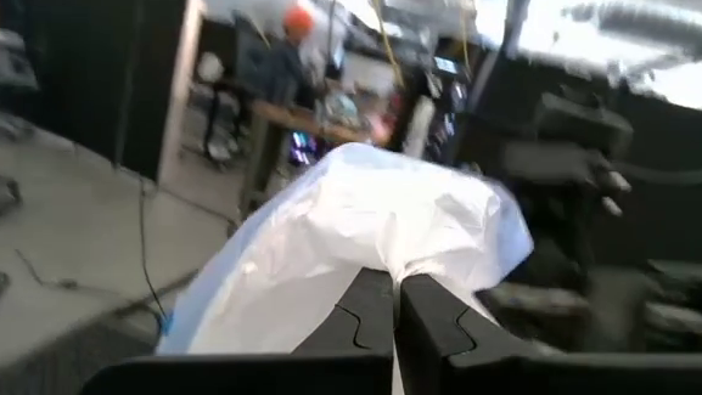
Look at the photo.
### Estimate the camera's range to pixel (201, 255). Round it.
About 255 cm

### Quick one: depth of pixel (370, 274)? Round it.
About 9 cm

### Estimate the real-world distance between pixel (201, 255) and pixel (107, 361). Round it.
About 174 cm

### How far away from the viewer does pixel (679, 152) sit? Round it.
About 195 cm

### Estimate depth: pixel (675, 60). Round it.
About 331 cm

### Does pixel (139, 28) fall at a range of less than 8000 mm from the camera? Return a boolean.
True

